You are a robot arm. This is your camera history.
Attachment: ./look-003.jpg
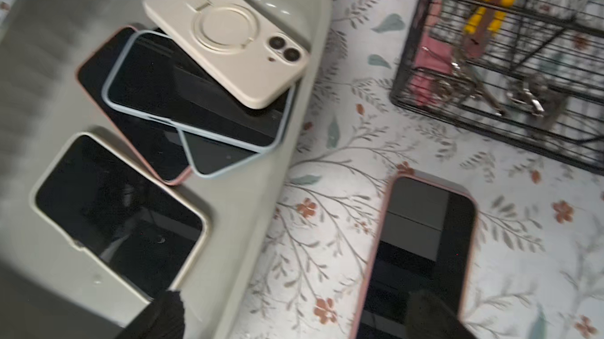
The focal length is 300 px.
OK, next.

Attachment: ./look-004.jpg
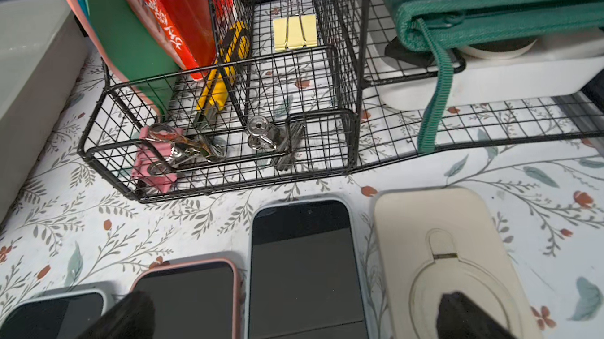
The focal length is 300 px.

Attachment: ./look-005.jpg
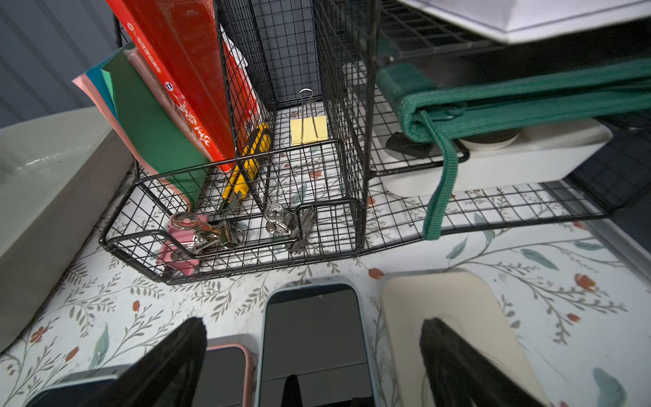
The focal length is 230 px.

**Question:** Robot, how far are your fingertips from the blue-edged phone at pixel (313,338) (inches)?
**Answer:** 3.0 in.

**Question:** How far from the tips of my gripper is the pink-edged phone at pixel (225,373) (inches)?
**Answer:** 4.0 in.

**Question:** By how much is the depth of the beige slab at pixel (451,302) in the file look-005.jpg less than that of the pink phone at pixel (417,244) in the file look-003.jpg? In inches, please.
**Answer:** 3.0 in.

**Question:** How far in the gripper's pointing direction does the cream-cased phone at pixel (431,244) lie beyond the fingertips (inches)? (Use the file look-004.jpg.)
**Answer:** 3.5 in.

